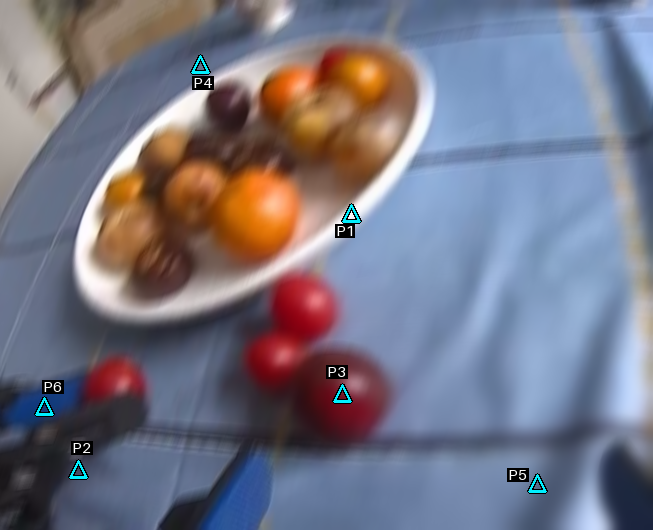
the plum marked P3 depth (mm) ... 165
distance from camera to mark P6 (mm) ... 182
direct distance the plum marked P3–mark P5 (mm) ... 77
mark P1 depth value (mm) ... 210
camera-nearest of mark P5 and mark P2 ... mark P5
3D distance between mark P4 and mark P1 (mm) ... 435
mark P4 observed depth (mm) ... 540
